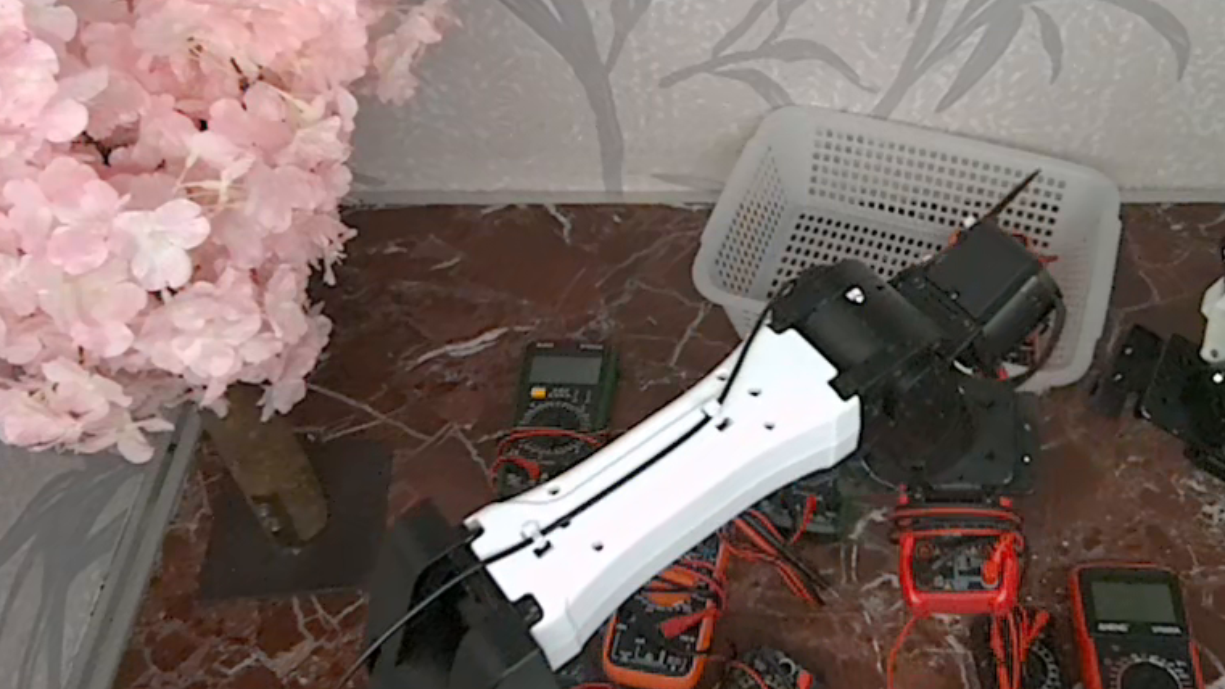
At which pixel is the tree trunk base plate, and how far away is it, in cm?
(350, 546), 97.7 cm
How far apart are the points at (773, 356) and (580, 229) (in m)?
0.70
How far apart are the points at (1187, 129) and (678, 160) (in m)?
0.53
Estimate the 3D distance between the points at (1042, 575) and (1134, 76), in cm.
50.7
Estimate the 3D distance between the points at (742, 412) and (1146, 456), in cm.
61.9
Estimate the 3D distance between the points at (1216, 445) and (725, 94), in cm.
60.4
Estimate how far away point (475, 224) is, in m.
1.23
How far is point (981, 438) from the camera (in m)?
0.72
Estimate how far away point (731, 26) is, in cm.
111.6
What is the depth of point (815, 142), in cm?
117.8
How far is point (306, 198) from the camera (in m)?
0.66
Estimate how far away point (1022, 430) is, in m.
0.73
